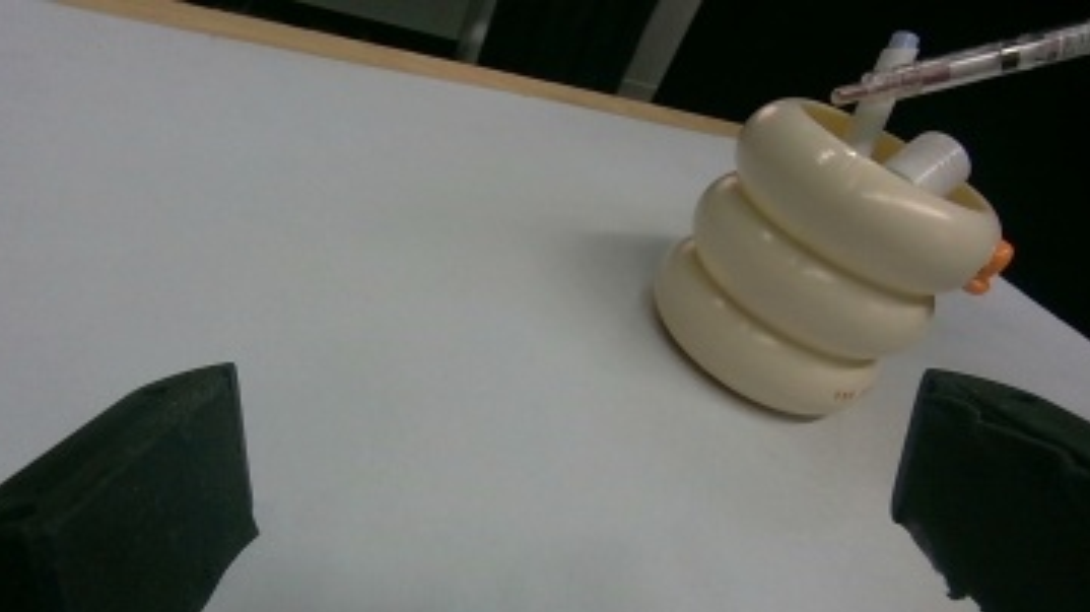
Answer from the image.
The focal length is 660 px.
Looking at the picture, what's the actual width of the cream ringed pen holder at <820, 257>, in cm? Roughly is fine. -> 10
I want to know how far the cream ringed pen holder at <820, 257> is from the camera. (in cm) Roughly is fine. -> 23
